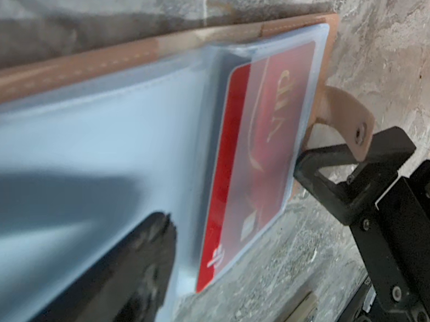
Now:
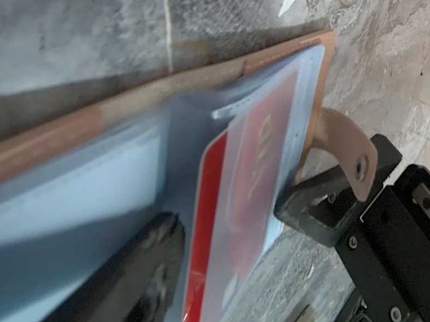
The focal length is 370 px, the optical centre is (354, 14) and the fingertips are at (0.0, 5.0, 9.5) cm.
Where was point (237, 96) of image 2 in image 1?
[256, 44]
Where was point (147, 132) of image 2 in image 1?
[187, 67]
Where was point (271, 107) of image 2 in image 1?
[288, 65]
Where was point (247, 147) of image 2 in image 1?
[267, 90]
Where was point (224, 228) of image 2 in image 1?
[246, 160]
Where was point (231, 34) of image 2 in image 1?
[252, 2]
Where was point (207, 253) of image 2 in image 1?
[227, 186]
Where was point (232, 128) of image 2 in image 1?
[254, 65]
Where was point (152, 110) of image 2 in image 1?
[191, 50]
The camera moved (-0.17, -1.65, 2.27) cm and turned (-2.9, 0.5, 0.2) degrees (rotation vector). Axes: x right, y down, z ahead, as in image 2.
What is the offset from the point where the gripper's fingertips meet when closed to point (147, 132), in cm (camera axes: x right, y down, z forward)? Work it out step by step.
Match in image 1: (187, 67)
Lens distortion: small
Without the rotation = (187, 67) rotated by (2.9, -0.5, -0.2) degrees = (184, 49)
Parallax in y = 49 - 132 = -83 px
Pixels from centre = 49 - 14 = 35 px
Depth = (focal length · move down - pixels from centre · move ahead) / parallax = (370 · (-1.65) - 35 · 2.27) / (-83) = (-610.5 - 79.45) / (-83) = -689.95 / (-83) = 8.3 cm
Right of the camera ≈ -4.7 cm
Down from the camera ≈ 2.5 cm
Offset = (right, down, depth) - fingertips = (-4.7, 2.5, 8.3) - (0.0, 5.0, 9.5) = (-4.7, -2.5, -1.2) cm
If I closed now, would that point be between the fingertips? no
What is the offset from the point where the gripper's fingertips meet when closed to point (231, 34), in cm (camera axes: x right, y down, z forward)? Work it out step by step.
Match in image 1: (252, 2)
Lens distortion: small
Without the rotation = (252, 2) rotated by (2.9, -0.5, -0.2) degrees = (248, -16)
Parallax in y = -16 - 34 = -50 px
Pixels from centre = -16 - 14 = -30 px
Depth = (focal length · move down - pixels from centre · move ahead) / parallax = (370 · (-1.65) - (-30) · 2.27) / (-50) = (-610.5 - (-68.1)) / (-50) = -542.4 / (-50) = 10.8 cm
Right of the camera = (x - centre x) · depth / focal length = (231 - 354) · 10.8 / 370 = -3.6 cm
Down from the camera = (y - centre y) · depth / focal length = (34 - 14) · 10.8 / 370 = 0.6 cm
Offset = (right, down, depth) - fingertips = (-3.6, 0.6, 10.8) - (0.0, 5.0, 9.5) = (-3.6, -4.4, 1.3) cm
If I closed now, would that point be between the fingertips? no
